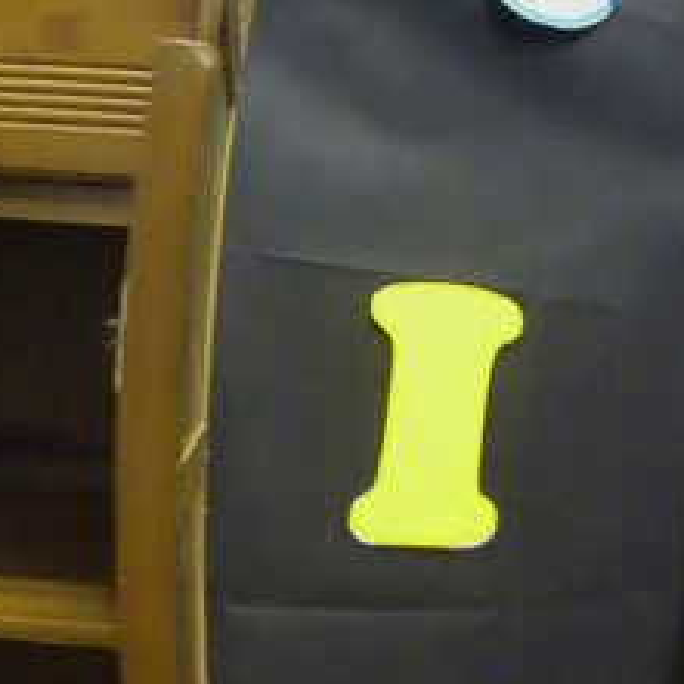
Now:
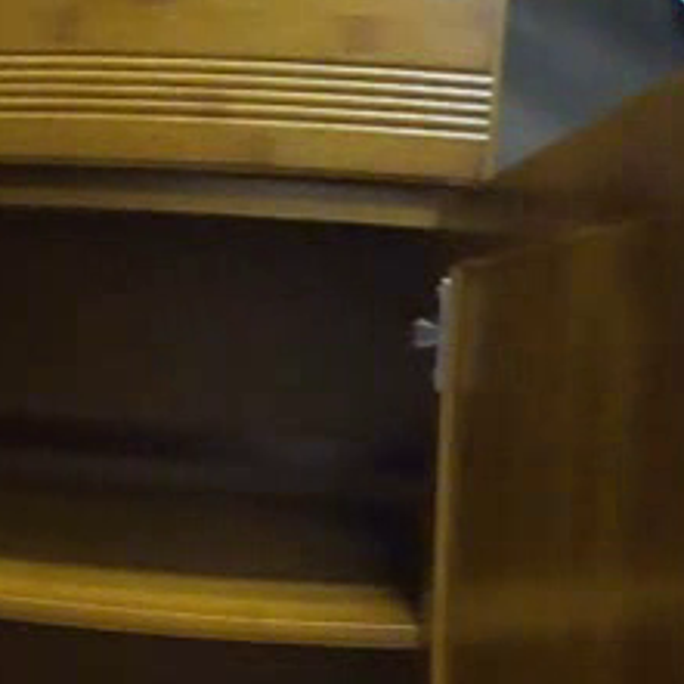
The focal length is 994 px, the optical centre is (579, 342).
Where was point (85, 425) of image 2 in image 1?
out of view
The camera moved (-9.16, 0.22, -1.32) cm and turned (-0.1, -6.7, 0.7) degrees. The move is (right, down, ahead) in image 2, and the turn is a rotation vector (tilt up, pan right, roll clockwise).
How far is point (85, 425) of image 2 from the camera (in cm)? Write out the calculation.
Match in image 1: out of view, so can't triangulate
Estimated depth ≈ 75.0 cm
